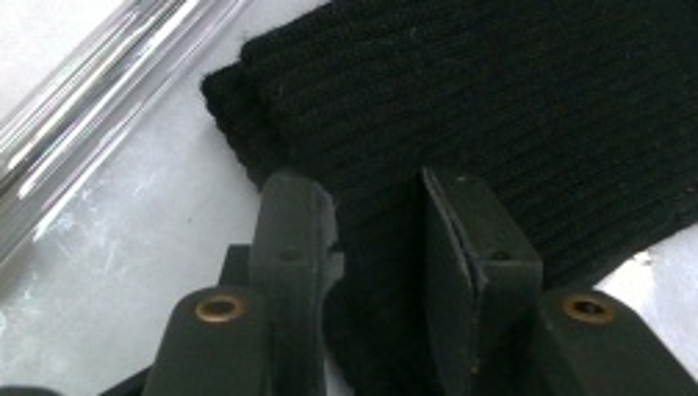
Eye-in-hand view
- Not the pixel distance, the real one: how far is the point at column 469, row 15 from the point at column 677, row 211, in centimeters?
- 5.2 centimeters
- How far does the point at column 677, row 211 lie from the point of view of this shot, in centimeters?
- 11.4 centimeters
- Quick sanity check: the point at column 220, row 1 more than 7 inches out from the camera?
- no
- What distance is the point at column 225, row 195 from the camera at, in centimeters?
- 11.2 centimeters
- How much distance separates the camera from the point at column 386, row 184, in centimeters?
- 9.7 centimeters
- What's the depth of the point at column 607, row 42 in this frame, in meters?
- 0.123 meters
